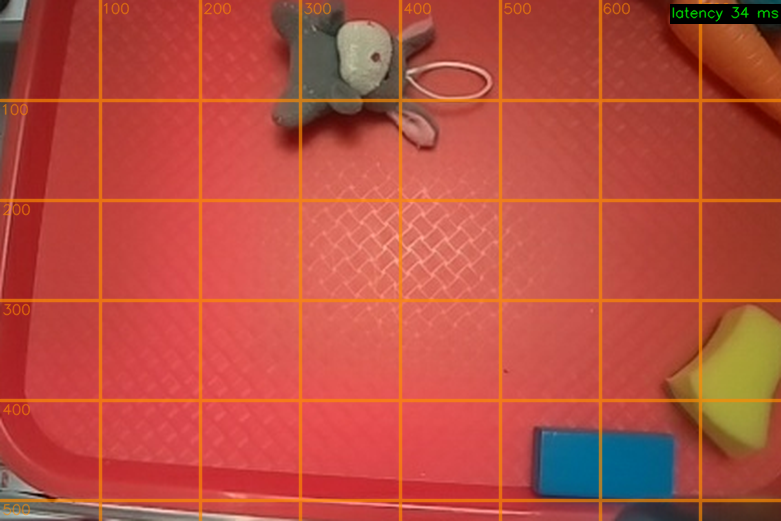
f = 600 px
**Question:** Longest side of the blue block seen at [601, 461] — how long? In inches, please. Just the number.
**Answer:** 2.7

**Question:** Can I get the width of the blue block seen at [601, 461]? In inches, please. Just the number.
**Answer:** 1.3

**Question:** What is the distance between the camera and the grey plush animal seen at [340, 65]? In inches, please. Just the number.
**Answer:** 11.4

